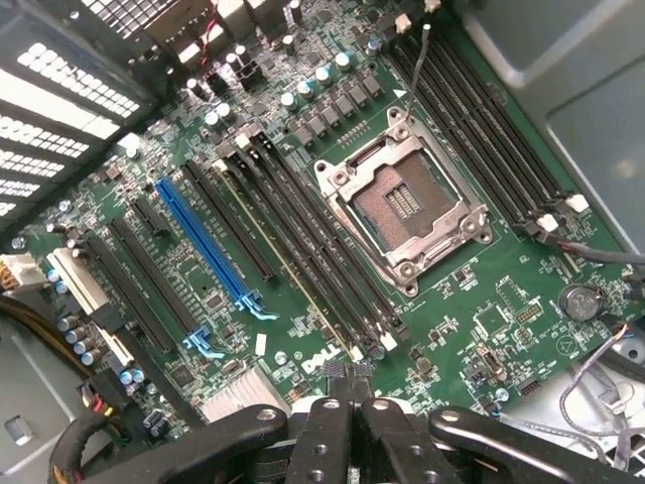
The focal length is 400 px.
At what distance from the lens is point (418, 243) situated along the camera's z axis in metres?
0.242

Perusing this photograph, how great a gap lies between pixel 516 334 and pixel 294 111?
0.647 ft

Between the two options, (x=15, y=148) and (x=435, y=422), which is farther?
(x=15, y=148)

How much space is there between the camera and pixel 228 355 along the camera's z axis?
0.850 ft

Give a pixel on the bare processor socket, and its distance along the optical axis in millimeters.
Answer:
(403, 197), 247 millimeters

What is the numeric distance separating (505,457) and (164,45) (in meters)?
0.263

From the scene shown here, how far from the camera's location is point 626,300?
24.3cm

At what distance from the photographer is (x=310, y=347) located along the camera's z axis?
0.836 ft

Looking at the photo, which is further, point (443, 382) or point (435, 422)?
point (443, 382)

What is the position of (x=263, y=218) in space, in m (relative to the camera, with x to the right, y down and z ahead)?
(-0.037, -0.018, 0.252)

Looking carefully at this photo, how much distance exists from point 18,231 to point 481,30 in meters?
0.325

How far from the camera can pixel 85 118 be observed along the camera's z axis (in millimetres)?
222

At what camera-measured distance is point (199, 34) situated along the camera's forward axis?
240 mm

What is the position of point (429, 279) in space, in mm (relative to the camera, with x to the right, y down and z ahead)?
(68, 21, 249)

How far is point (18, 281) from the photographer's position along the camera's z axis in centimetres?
24.3

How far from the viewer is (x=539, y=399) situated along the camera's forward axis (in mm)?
254

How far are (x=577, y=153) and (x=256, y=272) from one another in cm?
20.3

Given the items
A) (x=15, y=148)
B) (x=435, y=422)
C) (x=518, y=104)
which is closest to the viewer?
(x=435, y=422)
